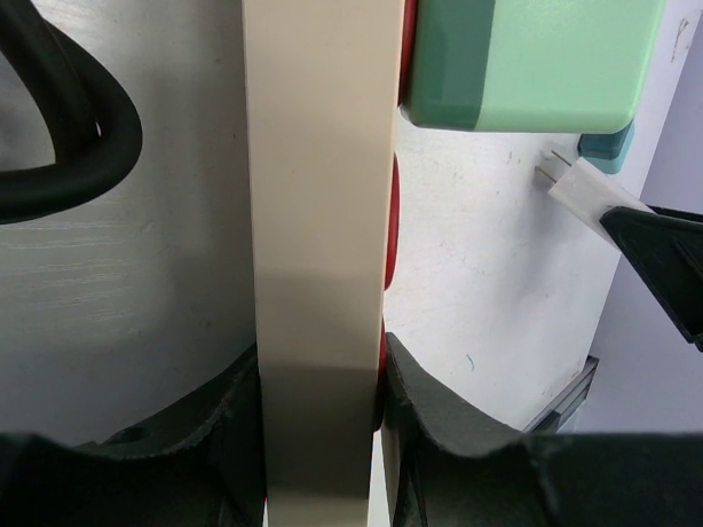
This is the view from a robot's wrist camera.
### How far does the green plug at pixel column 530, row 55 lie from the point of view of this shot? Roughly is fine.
Looks like 88 millimetres.

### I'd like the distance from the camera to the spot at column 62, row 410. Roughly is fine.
It's roughly 105 millimetres from the lens.

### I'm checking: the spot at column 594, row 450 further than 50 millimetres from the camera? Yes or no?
no

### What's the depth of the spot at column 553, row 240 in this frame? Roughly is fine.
I'd say 362 millimetres.

